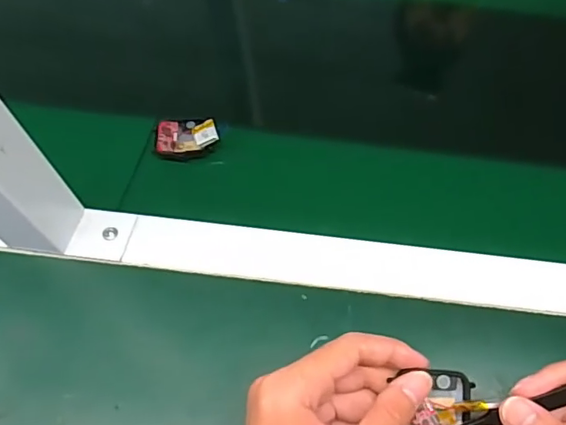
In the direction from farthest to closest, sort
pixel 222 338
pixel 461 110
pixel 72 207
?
1. pixel 461 110
2. pixel 72 207
3. pixel 222 338

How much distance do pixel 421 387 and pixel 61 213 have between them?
271 millimetres

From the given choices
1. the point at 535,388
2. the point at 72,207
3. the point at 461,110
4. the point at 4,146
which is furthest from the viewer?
the point at 461,110

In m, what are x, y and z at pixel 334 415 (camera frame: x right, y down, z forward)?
(0.030, 0.113, 0.285)

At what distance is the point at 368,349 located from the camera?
27.3 centimetres

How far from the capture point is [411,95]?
46.37 inches

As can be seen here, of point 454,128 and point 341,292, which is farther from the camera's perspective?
point 454,128

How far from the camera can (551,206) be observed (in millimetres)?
416

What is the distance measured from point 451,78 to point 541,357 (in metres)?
0.906

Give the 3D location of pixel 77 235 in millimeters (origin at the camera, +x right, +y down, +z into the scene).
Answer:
(-145, 16, 398)

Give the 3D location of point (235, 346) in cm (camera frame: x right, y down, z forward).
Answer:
(-2.9, 8.9, 34.9)

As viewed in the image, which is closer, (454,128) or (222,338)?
(222,338)

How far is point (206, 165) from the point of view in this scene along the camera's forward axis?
1.461 ft

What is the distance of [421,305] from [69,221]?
0.259 m

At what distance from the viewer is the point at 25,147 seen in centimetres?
33.5

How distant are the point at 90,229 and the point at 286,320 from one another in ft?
0.532

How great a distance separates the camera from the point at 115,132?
471 mm

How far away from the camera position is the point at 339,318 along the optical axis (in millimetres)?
351

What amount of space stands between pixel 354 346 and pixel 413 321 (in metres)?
0.090

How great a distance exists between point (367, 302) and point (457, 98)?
0.904m

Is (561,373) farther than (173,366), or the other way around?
(173,366)

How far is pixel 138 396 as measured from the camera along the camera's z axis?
34.0 cm

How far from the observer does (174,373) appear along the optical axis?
34.4 centimetres
